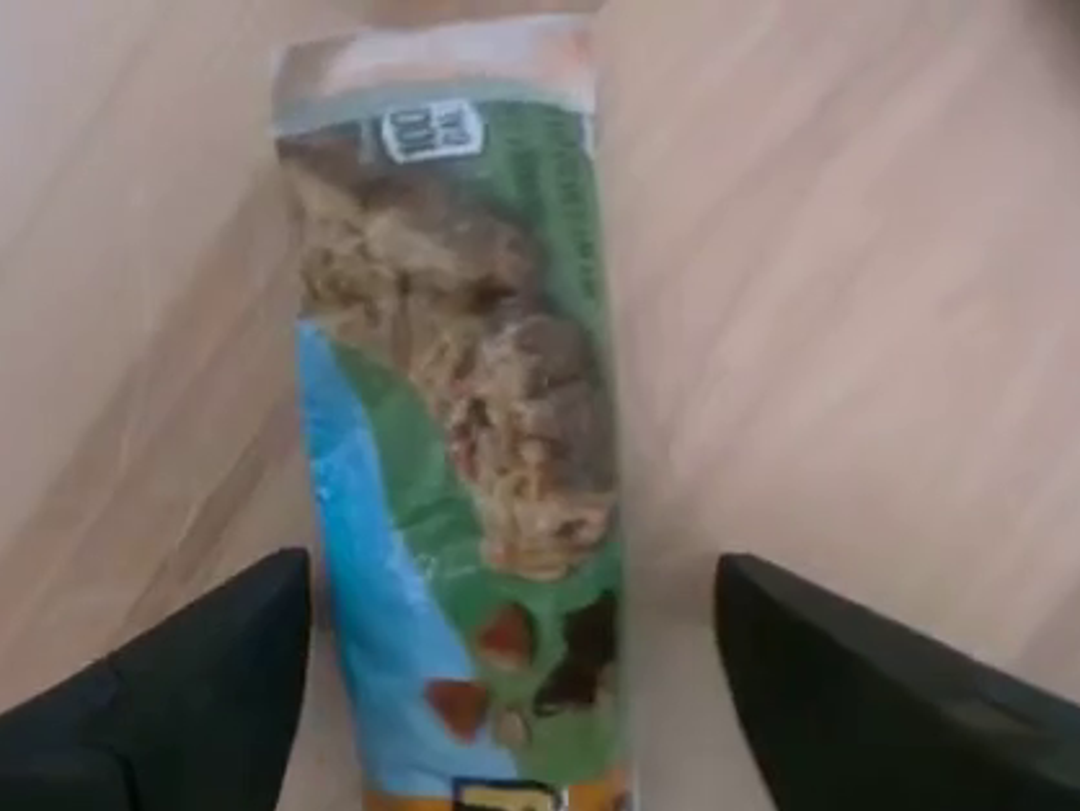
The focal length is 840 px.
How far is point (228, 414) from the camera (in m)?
0.114
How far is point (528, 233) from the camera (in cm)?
9.3
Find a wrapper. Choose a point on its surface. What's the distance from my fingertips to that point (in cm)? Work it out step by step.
Where the fingertips would meet: at (525, 607), depth ≈ 10.9 cm
Wrapper: at (435, 117), depth ≈ 9.1 cm
Ahead = object depth − fingertip depth = 9.1 − 10.9 = -1.8 cm
Right of the fingertips ≈ -1.1 cm
Down from the fingertips ≈ -5.6 cm
Distance = √(ahead² + right² + down²) = √((-1.8)² + (-1.1)² + (-5.6)²) = 6.0 cm
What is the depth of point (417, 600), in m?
0.092
